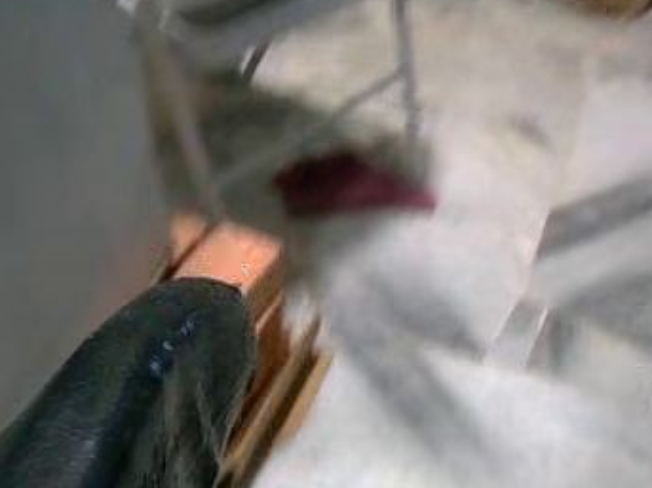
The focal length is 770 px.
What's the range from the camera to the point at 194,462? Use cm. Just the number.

8.2

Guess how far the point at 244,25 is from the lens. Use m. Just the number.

0.844

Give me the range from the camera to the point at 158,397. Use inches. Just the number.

2.8

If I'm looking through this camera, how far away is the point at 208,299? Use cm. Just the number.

9.0

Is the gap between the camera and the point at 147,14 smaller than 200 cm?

yes

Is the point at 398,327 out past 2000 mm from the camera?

no

